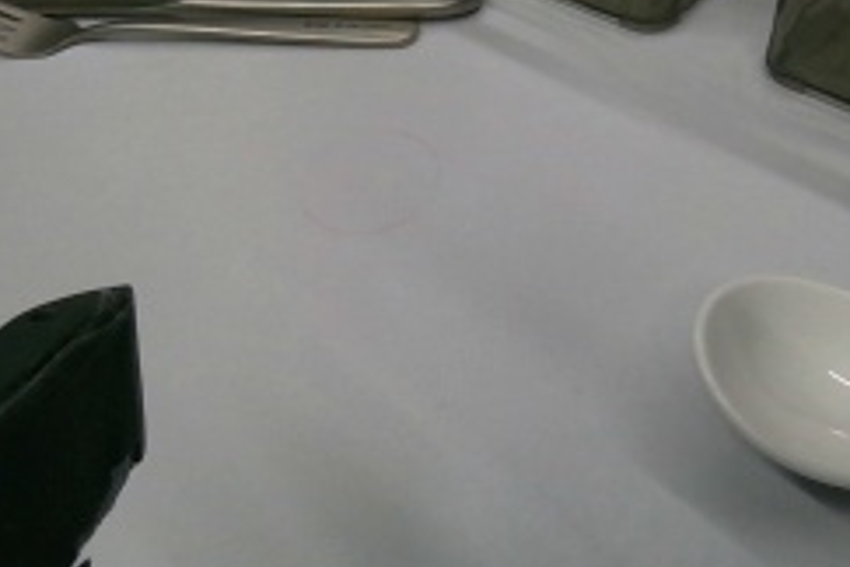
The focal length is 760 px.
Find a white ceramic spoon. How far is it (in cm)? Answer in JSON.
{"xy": [785, 330], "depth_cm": 14.9}
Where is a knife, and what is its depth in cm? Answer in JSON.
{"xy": [442, 1], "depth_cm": 24.6}
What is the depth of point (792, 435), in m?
0.14
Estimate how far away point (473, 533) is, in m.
0.14
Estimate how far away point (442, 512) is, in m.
0.15
